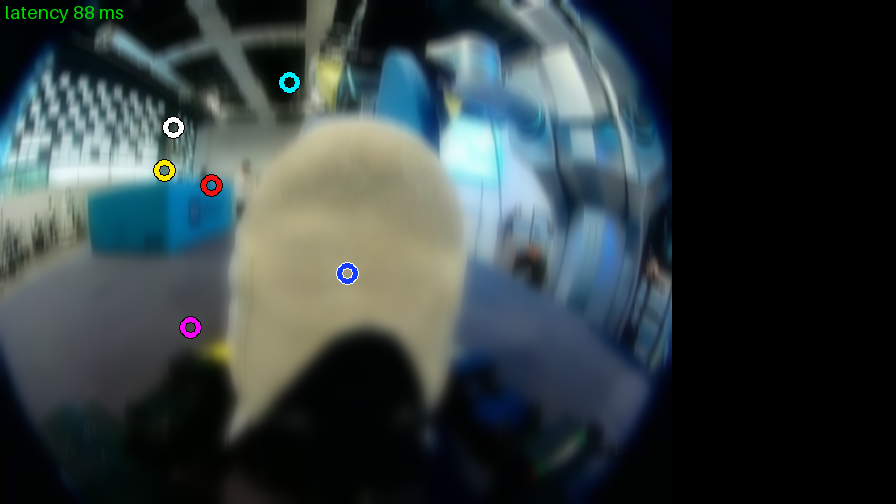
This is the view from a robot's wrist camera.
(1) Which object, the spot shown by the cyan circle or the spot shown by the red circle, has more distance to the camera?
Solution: the spot shown by the cyan circle
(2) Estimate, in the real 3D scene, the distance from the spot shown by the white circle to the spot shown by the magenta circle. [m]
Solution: 7.28 meters
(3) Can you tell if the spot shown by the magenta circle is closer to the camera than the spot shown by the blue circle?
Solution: no
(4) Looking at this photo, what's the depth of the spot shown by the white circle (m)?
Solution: 4.36 meters
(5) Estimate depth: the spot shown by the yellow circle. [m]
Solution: 4.64 meters
